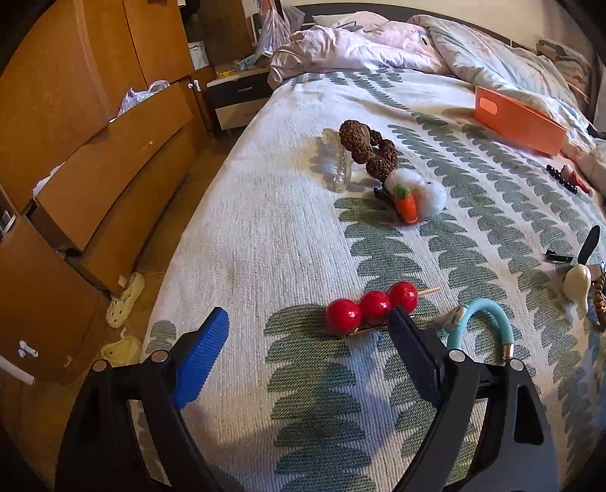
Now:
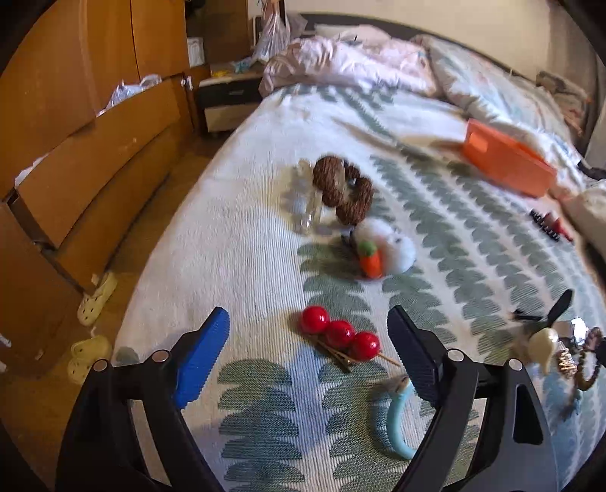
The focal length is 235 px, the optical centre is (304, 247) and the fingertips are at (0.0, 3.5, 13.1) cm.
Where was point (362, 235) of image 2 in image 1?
[395, 182]
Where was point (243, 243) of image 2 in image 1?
[279, 202]
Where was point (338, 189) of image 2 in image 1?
[365, 145]
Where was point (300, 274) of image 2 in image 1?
[339, 223]
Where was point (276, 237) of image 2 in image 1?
[311, 194]
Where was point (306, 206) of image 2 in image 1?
[336, 166]
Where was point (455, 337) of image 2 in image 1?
[496, 275]
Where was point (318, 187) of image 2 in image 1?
[346, 146]
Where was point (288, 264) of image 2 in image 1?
[326, 215]
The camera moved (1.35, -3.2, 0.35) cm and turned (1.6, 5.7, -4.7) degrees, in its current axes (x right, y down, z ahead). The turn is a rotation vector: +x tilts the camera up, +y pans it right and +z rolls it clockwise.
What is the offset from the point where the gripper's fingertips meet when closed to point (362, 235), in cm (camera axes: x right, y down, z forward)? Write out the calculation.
Same point in image 1: (395, 182)
Lens distortion: too large to triangulate
Depth by eye ≈ 17.4 cm
Right of the camera = (x - centre x) · depth / focal length = (362 - 304) · 17.4 / 235 = 4.3 cm
Down from the camera = (y - centre y) · depth / focal length = (235 - 247) · 17.4 / 235 = -0.9 cm
Offset = (right, down, depth) - fingertips = (4.3, -0.9, 17.4) - (0.0, 3.5, 13.1) = (4.3, -4.4, 4.3) cm
If I closed now, would that point be between the fingertips? no
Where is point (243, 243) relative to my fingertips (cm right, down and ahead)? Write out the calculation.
Same point in image 1: (279, 202)
Lens distortion: small
With the camera's turn undone = (279, 202) rotated by (-1.6, -5.7, 4.7) degrees = (259, 205)
Parallax in y = 205 - 243 = -38 px
Pixels from centre = 205 - 247 = -42 px
Depth = (focal length · move down - pixels from centre · move ahead) / parallax = (235 · (-3.2) - (-42) · 0.35) / (-38) = (-752 - (-14.7)) / (-38) = -737.3 / (-38) = 19.4 cm
Right of the camera ≈ -5.2 cm
Down from the camera ≈ -0.3 cm
Offset = (right, down, depth) - fingertips = (-5.2, -0.3, 19.4) - (0.0, 3.5, 13.1) = (-5.2, -3.8, 6.3) cm
If I closed now, would that point be between the fingertips? no
